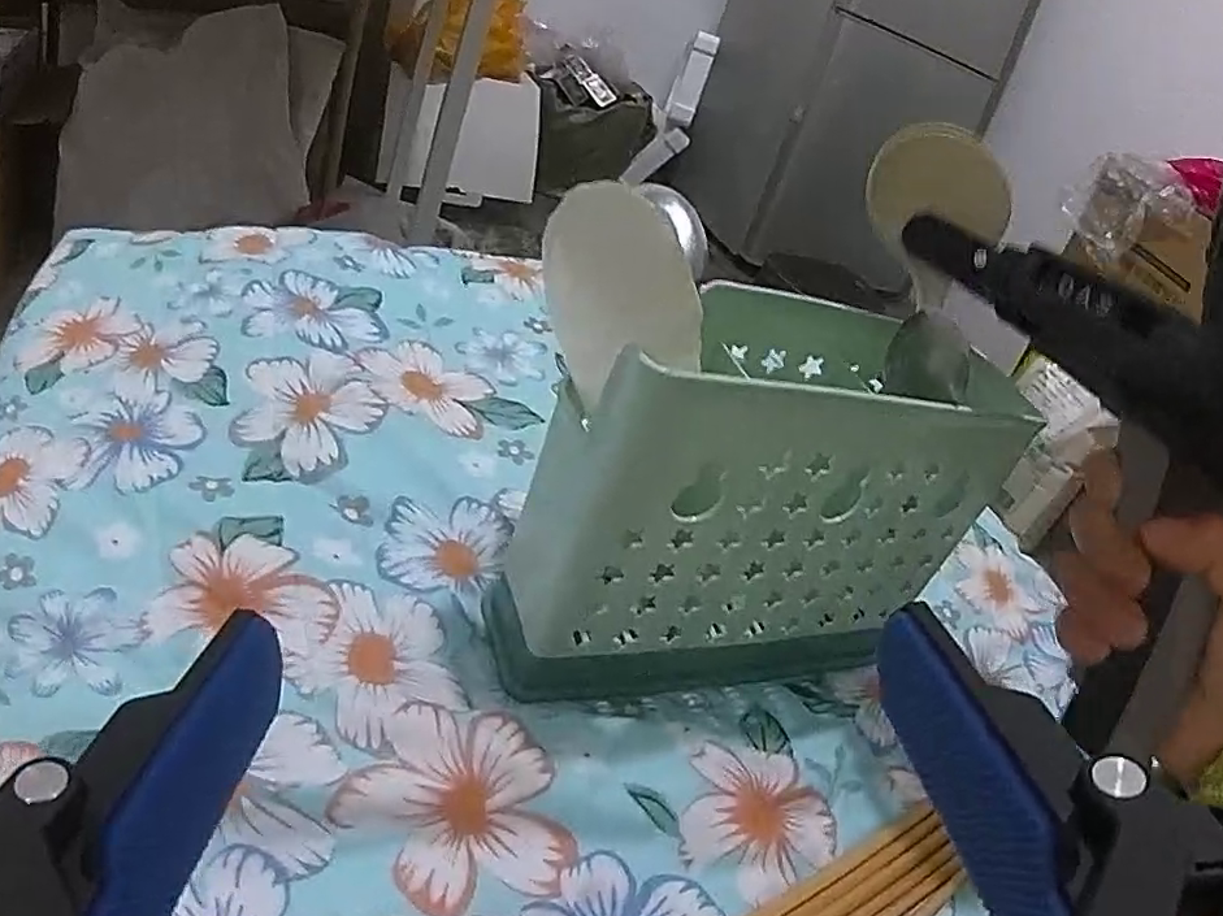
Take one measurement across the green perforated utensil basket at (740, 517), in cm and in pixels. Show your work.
Actual span ≈ 15.7 cm
Edge pixels: (706, 684), (834, 305)
Span in pixels = √((834 - 706)² + (684 - 305)²) = 400 px
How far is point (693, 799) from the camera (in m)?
0.248
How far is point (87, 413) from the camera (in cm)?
30.6
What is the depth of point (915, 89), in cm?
189.5
